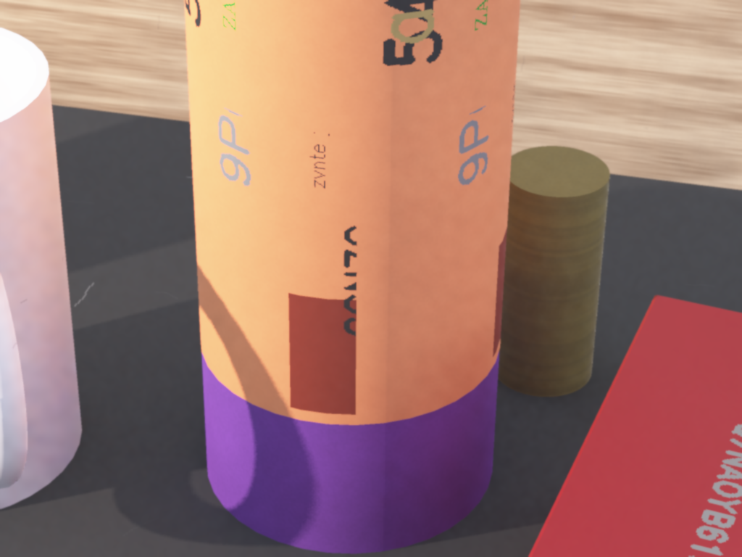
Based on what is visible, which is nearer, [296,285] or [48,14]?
[296,285]

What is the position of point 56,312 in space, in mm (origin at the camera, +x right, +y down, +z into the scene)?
(-79, 8, 458)

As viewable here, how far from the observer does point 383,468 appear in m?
0.440

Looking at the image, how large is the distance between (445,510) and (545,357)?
65mm

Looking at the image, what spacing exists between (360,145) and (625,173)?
20.48 inches

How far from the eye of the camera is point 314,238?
15.94 inches

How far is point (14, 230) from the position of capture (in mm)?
432

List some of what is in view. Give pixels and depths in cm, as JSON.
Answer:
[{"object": "cylinder", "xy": [552, 269], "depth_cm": 48.7}]

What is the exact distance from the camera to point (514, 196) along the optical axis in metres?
0.482

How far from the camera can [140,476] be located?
1.567 ft

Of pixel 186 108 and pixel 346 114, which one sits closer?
pixel 346 114

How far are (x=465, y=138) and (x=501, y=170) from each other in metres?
0.023

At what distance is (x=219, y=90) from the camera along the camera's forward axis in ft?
1.310

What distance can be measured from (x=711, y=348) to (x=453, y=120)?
81 millimetres

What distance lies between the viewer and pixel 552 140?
895 millimetres

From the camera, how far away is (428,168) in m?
0.399

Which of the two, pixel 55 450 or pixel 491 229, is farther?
pixel 55 450

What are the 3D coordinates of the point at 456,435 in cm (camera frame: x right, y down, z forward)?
(2.1, 3.8, 44.7)
